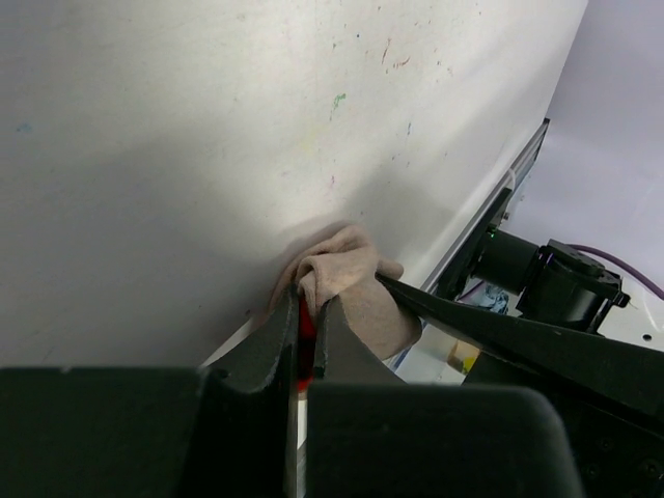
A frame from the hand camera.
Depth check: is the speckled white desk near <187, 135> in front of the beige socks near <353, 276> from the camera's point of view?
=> Yep
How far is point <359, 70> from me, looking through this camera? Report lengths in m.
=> 0.139 m
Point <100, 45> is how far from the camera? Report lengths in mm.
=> 70 mm
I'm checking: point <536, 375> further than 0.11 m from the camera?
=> Yep
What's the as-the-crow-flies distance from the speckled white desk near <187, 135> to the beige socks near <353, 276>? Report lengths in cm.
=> 8.4 cm
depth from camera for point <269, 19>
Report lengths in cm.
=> 9.8 cm
